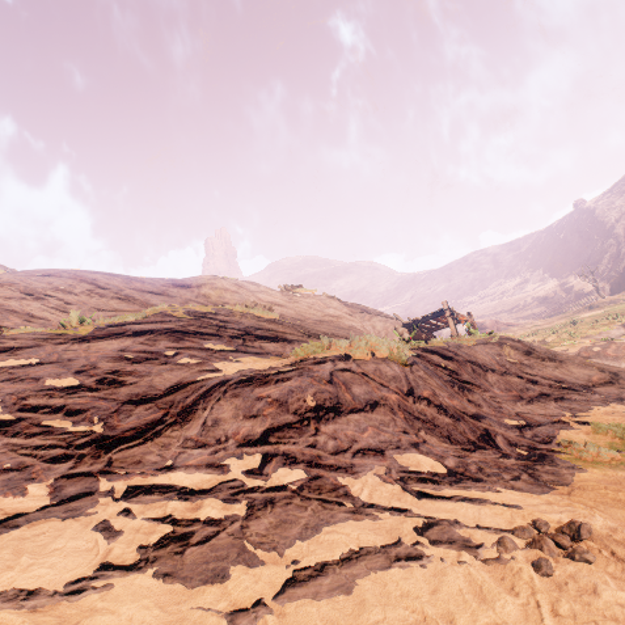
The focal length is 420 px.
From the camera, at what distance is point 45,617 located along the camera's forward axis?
87.1 inches

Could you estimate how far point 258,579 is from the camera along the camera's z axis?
2.46 m

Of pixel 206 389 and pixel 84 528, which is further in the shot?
pixel 206 389

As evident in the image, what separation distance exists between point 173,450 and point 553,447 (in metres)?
4.57

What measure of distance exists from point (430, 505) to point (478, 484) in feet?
2.59

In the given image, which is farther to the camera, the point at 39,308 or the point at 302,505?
the point at 39,308

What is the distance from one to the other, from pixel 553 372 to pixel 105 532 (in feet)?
32.0

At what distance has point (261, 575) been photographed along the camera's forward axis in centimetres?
249

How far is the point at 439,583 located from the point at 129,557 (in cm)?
186

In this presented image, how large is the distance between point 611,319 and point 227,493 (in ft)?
138

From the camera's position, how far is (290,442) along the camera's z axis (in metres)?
4.24

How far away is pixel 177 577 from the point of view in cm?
248

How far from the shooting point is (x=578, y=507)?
11.7ft

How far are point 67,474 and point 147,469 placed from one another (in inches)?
26.9

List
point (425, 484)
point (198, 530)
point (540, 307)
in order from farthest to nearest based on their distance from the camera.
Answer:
point (540, 307) → point (425, 484) → point (198, 530)

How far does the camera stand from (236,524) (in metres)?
3.00

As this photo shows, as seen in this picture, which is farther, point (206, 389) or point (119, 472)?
point (206, 389)

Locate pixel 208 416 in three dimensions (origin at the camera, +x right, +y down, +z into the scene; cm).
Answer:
(-115, 114, 469)

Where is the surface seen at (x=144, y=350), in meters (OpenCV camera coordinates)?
(-2.78, 0.63, 6.94)

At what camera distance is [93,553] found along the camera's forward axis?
8.97 feet

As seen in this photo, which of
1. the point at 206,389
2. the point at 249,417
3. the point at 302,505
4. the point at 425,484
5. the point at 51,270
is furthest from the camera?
the point at 51,270

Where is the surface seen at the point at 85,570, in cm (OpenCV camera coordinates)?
(-135, 154, 256)

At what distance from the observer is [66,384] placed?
5612mm
